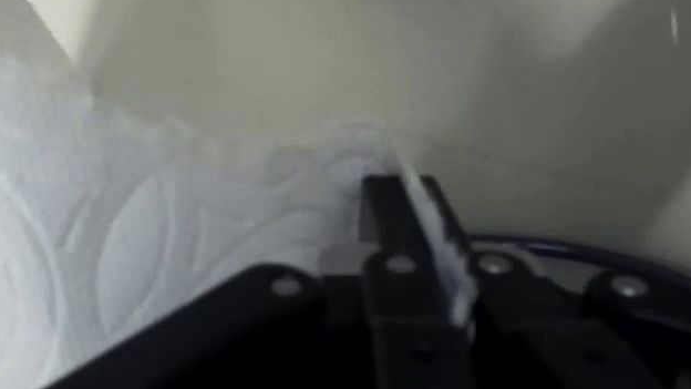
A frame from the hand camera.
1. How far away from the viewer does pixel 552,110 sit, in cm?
18.4
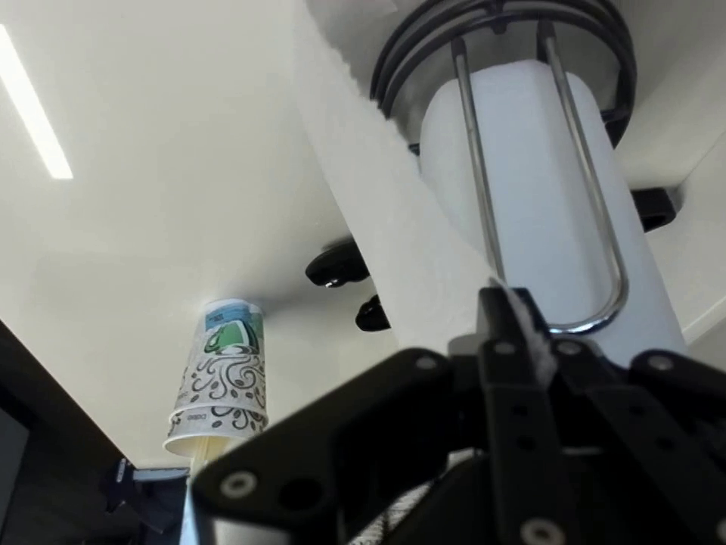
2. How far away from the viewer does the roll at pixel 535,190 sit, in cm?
21.4
